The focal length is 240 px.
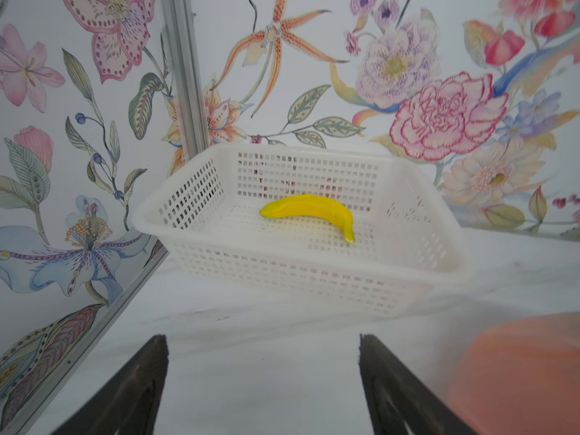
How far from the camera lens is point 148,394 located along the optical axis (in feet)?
0.25

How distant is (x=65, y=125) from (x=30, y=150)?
0.05m

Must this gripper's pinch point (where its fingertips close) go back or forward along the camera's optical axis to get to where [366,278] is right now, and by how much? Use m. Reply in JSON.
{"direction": "forward", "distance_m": 0.152}

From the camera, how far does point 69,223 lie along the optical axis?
0.886 ft

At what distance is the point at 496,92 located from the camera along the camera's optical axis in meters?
0.40

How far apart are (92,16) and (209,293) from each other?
35.0cm

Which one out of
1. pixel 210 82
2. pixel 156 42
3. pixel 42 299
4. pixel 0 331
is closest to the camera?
pixel 0 331

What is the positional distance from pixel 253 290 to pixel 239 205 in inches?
7.39

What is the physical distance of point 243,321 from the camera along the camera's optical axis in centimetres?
28.1

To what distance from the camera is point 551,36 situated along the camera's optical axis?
362 millimetres

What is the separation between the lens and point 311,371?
246 mm

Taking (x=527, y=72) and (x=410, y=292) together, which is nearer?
(x=410, y=292)

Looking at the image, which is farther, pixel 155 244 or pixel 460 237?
pixel 155 244

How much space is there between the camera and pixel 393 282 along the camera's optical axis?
0.24 metres

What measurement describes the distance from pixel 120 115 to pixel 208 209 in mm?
181

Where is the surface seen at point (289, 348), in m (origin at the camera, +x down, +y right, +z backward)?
(0.129, -0.003, -0.262)

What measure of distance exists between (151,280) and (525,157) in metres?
0.61

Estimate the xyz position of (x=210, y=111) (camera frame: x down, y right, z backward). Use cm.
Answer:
(-20.1, -16.4, -47.5)

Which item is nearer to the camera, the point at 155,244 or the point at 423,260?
the point at 423,260

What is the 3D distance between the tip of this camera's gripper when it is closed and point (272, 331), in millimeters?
193

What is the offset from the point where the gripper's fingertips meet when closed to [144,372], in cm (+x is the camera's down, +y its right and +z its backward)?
(-0.2, -3.6, 2.2)

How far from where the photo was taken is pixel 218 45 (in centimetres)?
41.6

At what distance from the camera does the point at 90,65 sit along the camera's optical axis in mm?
272

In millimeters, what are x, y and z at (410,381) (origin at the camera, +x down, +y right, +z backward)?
(44, 34, -75)

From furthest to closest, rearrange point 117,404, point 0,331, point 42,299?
point 42,299 > point 0,331 > point 117,404

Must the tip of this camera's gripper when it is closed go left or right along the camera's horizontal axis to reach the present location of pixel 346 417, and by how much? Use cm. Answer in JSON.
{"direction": "right", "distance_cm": 5.8}

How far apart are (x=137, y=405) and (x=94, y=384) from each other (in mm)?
225
